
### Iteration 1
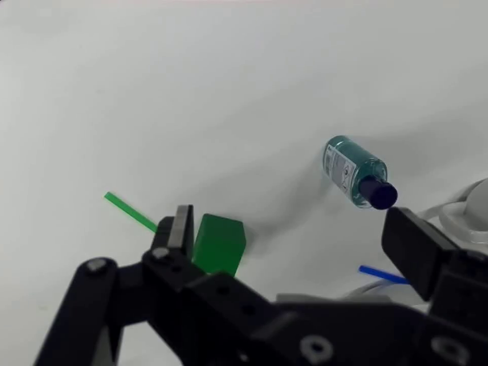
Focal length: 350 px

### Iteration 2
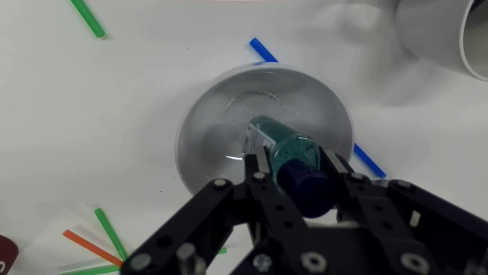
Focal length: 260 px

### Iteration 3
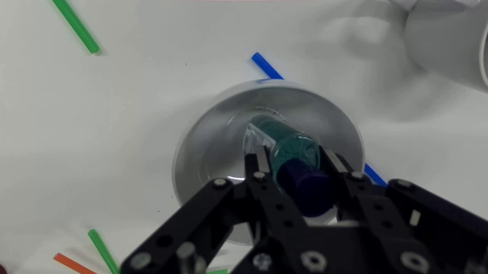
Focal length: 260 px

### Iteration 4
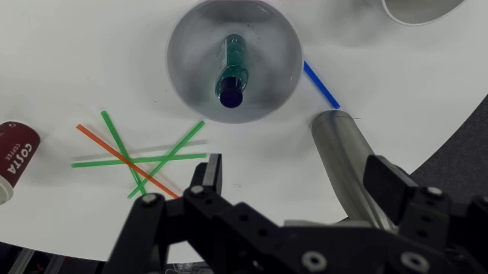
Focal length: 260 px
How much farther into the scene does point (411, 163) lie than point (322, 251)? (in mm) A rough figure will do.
~451 mm
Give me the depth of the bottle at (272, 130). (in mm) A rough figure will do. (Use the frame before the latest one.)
~186 mm
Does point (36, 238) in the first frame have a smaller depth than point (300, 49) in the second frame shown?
no
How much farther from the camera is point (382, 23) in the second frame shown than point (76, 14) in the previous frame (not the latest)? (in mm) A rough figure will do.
42 mm
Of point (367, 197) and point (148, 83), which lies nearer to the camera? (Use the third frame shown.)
point (367, 197)
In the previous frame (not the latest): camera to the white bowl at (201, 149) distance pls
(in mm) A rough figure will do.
~254 mm
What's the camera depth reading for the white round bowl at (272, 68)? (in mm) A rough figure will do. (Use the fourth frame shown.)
~352 mm
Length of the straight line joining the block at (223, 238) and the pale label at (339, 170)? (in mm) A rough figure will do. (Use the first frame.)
~141 mm
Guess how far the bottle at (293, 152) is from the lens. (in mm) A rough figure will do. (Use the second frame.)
~163 mm
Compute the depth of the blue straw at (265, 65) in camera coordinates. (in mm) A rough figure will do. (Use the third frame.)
~245 mm
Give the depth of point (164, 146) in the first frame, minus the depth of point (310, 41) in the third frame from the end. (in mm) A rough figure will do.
120 mm
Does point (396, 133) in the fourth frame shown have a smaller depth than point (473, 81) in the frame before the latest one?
no
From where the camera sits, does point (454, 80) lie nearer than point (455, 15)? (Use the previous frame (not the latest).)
no
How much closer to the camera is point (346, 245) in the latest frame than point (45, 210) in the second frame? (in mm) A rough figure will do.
251 mm
